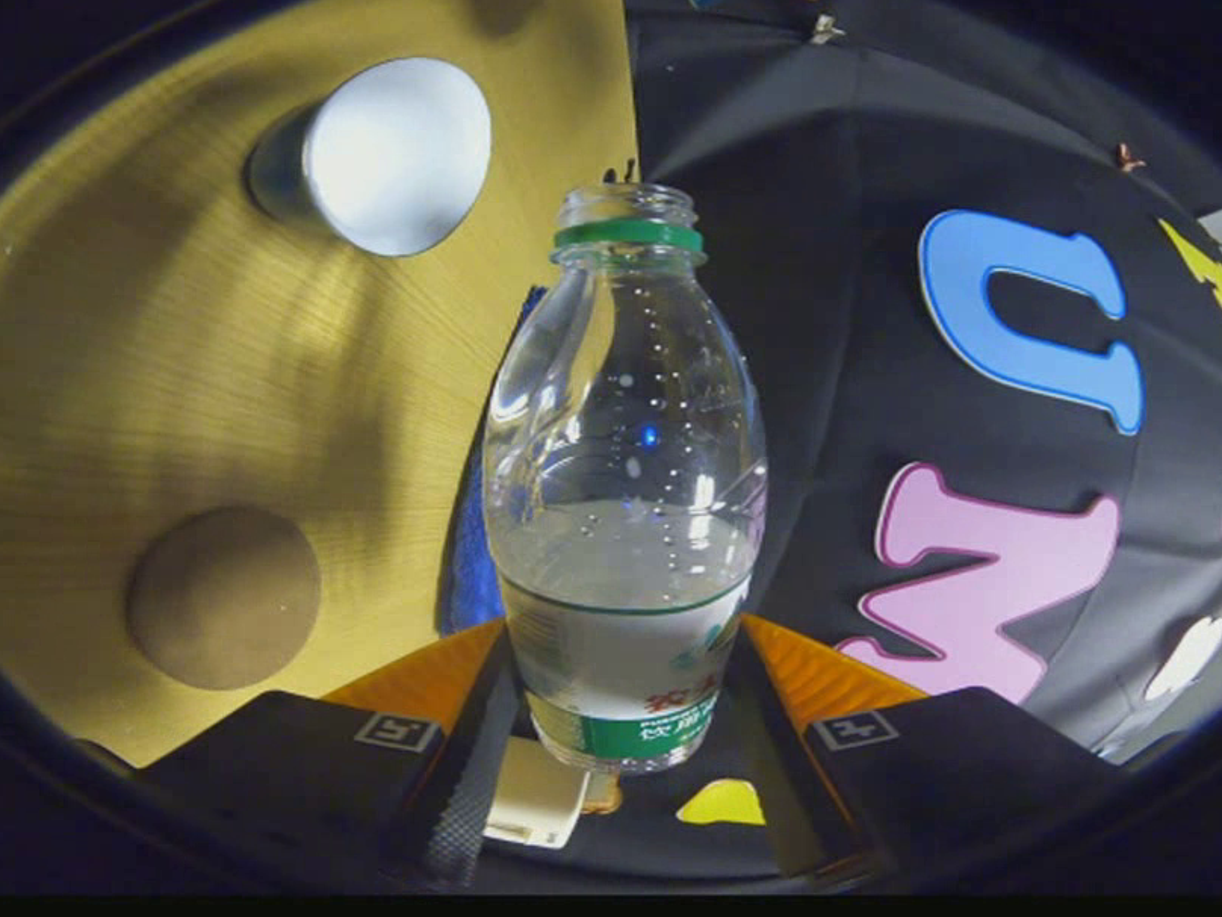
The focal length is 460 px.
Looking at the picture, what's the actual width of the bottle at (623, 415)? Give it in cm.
It's about 6.2 centimetres across.
